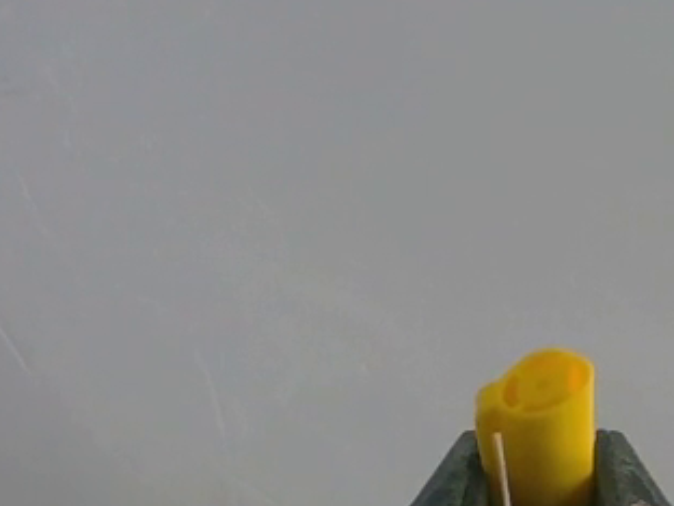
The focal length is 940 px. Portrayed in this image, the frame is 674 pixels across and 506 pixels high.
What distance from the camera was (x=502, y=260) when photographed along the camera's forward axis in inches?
28.03

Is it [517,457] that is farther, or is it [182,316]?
[182,316]

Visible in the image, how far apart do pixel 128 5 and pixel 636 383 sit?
475mm

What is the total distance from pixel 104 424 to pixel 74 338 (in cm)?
6.8

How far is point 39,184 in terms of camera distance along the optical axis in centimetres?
76.4

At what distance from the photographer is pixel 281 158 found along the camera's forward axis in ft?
2.427

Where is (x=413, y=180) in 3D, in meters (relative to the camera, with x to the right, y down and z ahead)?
(0.060, -0.055, 0.725)

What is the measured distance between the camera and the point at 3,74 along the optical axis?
772mm

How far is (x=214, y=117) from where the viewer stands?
2.454 feet

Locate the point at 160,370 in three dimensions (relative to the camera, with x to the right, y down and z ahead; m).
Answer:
(-0.128, 0.090, 0.746)

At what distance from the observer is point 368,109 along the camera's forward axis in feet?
2.401

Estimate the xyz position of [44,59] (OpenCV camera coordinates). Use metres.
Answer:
(-0.207, -0.139, 0.768)

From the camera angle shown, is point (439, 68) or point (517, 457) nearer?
point (517, 457)

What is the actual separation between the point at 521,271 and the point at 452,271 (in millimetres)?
53

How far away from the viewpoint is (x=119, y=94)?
75.9 centimetres

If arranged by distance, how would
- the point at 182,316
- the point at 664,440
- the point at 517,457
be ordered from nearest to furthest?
the point at 517,457 → the point at 664,440 → the point at 182,316

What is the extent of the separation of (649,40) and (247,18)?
304 millimetres

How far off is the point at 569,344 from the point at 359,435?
6.91 inches

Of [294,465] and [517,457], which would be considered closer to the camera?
[517,457]

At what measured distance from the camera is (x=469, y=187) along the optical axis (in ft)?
2.355

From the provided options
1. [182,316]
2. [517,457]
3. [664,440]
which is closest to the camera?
[517,457]

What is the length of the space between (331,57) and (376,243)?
143 mm

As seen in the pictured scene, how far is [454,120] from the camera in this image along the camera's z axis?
72.2cm
